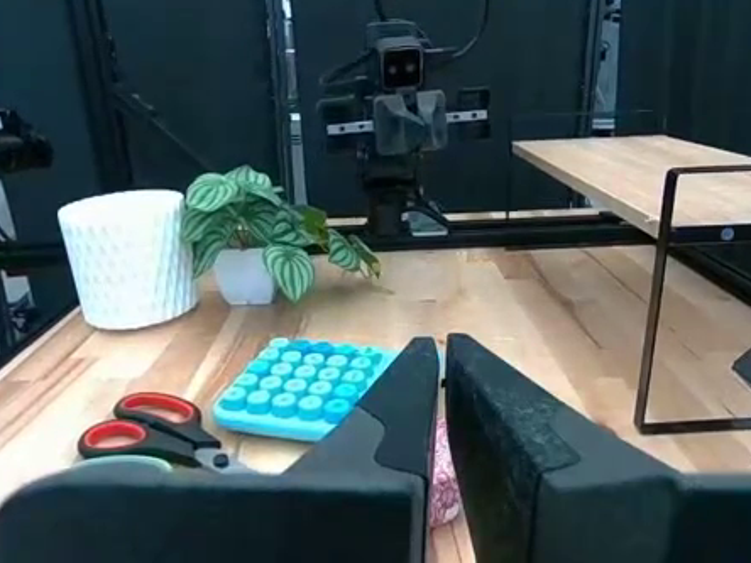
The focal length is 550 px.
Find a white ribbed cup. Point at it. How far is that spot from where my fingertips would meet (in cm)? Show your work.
Where the fingertips would meet: pixel (437, 357), depth ≈ 10.9 cm
White ribbed cup: pixel (129, 252), depth ≈ 52.5 cm
Forward = object depth − fingertip depth = 52.5 − 10.9 = 41.6 cm
Right of the fingertips ≈ -25.5 cm
Down from the fingertips ≈ -2.9 cm
Total distance = √(forward² + right² + down²) = √(41.6² + (-25.5)² + (-2.9)²) = 48.9 cm
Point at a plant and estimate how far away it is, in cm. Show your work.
Position in the image: (237, 215)
Opposite edges: (185, 212), (376, 259)
Span in pixels = √((376 − 185)² + (259 − 212)²) = 197 px
True span ≈ 21.0 cm
Depth = focal length × true span / span in pixels = 550 × 21.0 / 197 = 58.6 cm
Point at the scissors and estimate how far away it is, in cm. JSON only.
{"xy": [142, 433], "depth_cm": 38.2}
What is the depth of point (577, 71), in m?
1.47
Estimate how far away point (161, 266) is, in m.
0.54
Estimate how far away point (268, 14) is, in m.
1.41
